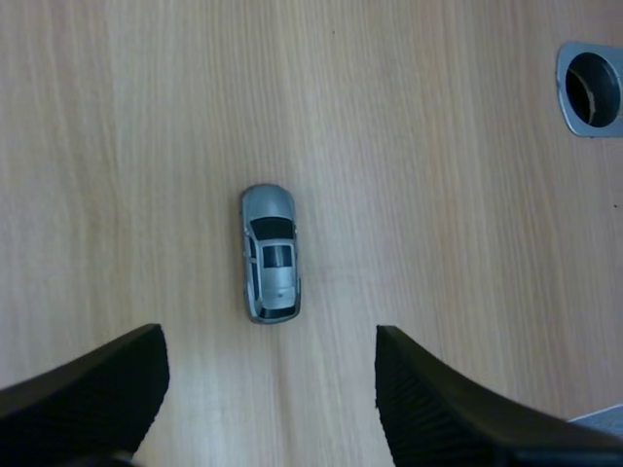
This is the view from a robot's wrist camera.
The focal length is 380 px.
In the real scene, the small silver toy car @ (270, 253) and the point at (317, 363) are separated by 6.9 cm, point to point.
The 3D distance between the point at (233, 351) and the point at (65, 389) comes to 12.1 cm.
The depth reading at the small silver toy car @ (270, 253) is 17.7 cm.
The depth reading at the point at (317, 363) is 20.2 cm.
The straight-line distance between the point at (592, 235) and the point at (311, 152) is 21.5 cm.
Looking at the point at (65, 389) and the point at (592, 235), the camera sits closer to the point at (65, 389).
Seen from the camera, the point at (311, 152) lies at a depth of 20.9 cm.
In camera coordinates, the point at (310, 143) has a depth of 20.9 cm.
